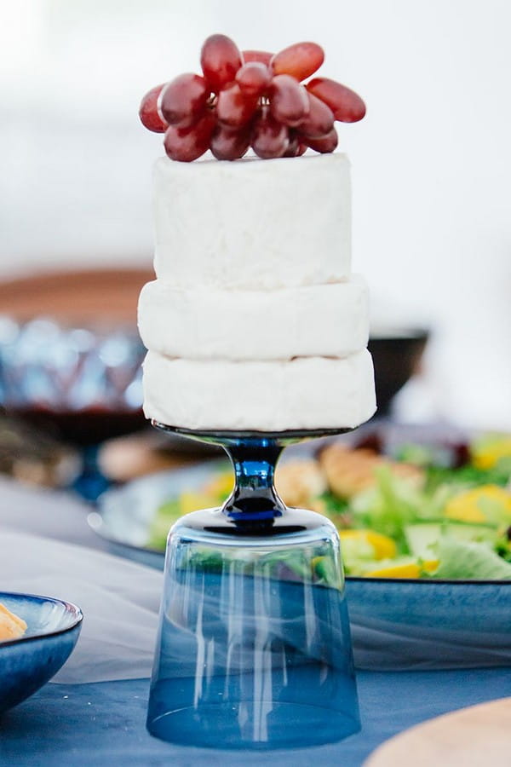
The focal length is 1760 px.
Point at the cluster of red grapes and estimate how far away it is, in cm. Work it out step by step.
Location: (249, 105)
Opposite edges: (139, 112), (360, 98)
Span in pixels = sqrt((360 - 139)**2 + (112 - 98)**2) = 221 px
Physical span ~ 8.6 cm
Distance = focal length * physical span / span in pixels = 1760 * 8.6 / 221 = 68.5 cm
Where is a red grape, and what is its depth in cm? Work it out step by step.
Location: (338, 99)
Opposite edges: (311, 80), (362, 117)
Span in pixels = sqrt((362 - 311)**2 + (117 - 80)**2) = 63 px
Physical span ~ 2.5 cm
Distance = focal length * physical span / span in pixels = 1760 * 2.5 / 63 = 69.8 cm
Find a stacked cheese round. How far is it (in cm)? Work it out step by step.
Location: (256, 297)
Opposite edges: (246, 159), (264, 430)
Span in pixels = sqrt((264 - 246)**2 + (430 - 159)**2) = 272 px
Physical span ~ 10.6 cm
Distance = focal length * physical span / span in pixels = 1760 * 10.6 / 272 = 68.6 cm
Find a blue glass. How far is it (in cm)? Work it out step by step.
Location: (252, 619)
Opposite edges: (252, 435), (255, 746)
Span in pixels = sqrt((255 - 252)**2 + (746 - 435)**2) = 311 px
Physical span ~ 12.5 cm
Distance = focal length * physical span / span in pixels = 1760 * 12.5 / 311 = 70.7 cm
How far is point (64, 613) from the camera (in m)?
0.72
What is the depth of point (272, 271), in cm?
68.2
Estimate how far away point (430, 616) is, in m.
0.78
